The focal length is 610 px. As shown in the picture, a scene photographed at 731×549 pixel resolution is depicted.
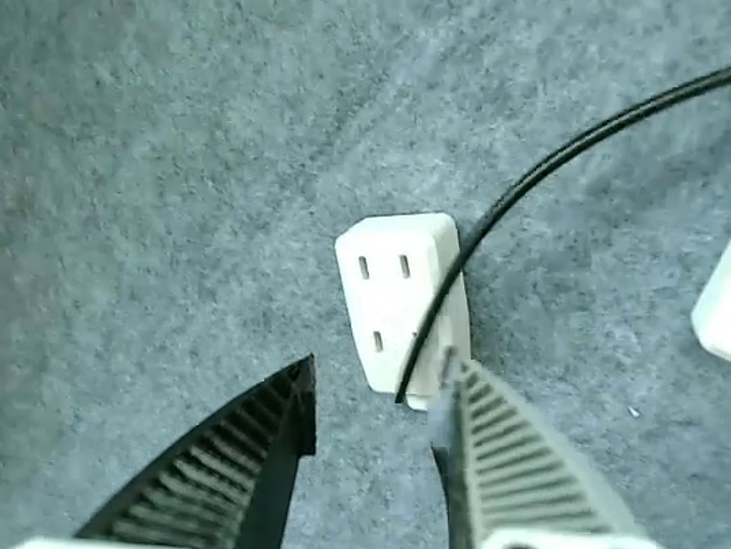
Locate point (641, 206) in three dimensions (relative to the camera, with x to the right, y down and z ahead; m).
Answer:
(0.064, -0.016, 0.144)

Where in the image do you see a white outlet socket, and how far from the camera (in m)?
(391, 292), 0.163 m

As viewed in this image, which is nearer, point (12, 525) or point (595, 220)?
point (595, 220)

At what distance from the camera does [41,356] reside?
0.914 ft

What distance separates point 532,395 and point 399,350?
0.129ft

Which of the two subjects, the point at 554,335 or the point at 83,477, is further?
the point at 83,477

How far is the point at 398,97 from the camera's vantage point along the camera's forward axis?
0.539 feet

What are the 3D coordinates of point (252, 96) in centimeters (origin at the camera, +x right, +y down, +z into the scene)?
(-3.4, -5.4, 18.5)

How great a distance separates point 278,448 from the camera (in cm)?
10.5

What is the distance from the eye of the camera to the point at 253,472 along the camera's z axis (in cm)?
9.3

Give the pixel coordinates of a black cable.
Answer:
[569,151]

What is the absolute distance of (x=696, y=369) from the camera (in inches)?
5.88

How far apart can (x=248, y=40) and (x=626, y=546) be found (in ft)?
0.53

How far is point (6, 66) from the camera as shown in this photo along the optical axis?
0.23m

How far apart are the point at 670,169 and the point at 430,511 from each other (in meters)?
0.13

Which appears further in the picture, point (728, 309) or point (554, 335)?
point (554, 335)

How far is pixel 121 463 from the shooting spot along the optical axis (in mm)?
274

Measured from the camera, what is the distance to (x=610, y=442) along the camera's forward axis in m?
0.17

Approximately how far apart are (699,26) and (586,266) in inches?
2.25
